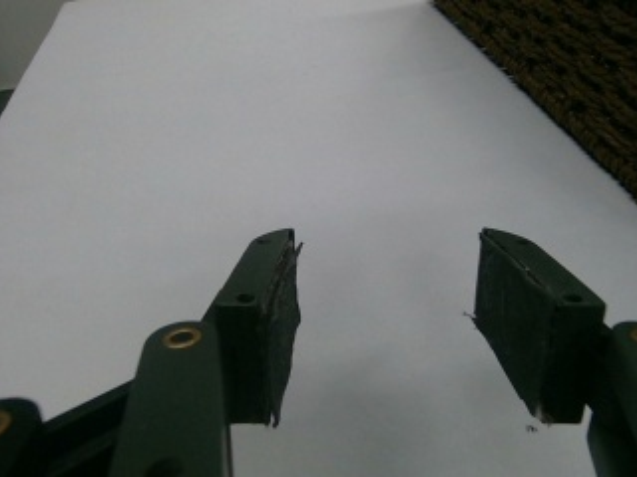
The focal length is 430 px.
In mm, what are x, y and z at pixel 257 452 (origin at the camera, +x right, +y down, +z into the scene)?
(-16, 59, 119)

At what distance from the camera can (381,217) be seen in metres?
0.17

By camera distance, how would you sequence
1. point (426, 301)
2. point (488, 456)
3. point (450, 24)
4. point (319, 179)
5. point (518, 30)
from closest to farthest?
point (488, 456)
point (426, 301)
point (319, 179)
point (518, 30)
point (450, 24)

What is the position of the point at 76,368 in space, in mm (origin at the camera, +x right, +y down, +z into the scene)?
(-76, 41, 140)

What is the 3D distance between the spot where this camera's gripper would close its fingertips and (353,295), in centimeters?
4.0

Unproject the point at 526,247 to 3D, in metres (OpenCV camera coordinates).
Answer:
(0.043, 0.002, 0.086)

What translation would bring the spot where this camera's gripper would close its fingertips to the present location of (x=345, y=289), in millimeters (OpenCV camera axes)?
(-6, 10, 39)

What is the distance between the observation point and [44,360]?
5.62 inches

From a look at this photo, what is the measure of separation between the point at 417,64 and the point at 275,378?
0.745ft

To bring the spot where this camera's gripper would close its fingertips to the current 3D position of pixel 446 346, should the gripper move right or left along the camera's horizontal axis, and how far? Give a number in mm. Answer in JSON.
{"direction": "right", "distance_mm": 25}

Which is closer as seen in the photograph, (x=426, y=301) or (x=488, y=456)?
(x=488, y=456)

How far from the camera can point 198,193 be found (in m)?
0.19

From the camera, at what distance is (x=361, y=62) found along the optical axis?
0.26 meters

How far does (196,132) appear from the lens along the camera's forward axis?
22.1 cm

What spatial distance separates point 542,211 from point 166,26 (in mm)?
278

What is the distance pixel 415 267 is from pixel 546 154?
0.09m

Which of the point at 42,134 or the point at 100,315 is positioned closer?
the point at 100,315

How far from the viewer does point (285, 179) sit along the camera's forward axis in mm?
193

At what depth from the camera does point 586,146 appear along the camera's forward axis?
191mm

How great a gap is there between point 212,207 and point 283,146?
0.05 metres

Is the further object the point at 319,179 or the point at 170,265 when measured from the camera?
the point at 319,179

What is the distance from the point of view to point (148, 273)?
0.16 meters

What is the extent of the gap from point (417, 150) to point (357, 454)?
13.6 centimetres

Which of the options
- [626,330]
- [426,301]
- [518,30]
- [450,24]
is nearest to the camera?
[626,330]

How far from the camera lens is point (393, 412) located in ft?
0.40

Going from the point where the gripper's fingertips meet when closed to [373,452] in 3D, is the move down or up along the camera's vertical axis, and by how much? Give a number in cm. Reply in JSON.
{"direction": "down", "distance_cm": 5.1}

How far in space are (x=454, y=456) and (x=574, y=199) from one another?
0.12m
